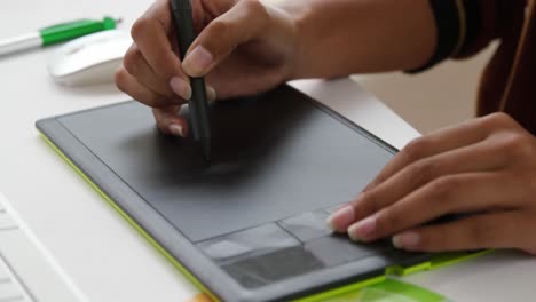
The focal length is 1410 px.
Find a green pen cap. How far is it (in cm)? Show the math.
Pixel: (76, 30)
Opposite edges: (41, 37), (119, 21)
Apparent size = √((119 − 41)² + (37 − 21)²) = 80 px
Actual size ≈ 6.9 cm
Distance = focal length × actual size / apparent size = 1410 × 6.9 / 80 = 121.6 cm
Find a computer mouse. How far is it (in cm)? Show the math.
Pixel: (89, 58)
Opposite edges: (50, 74), (131, 41)
Apparent size = √((131 − 50)² + (74 − 41)²) = 87 px
Actual size ≈ 7.1 cm
Distance = focal length × actual size / apparent size = 1410 × 7.1 / 87 = 115.1 cm
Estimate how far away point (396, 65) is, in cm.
122.5
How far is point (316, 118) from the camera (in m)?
1.06
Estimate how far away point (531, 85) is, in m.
1.22
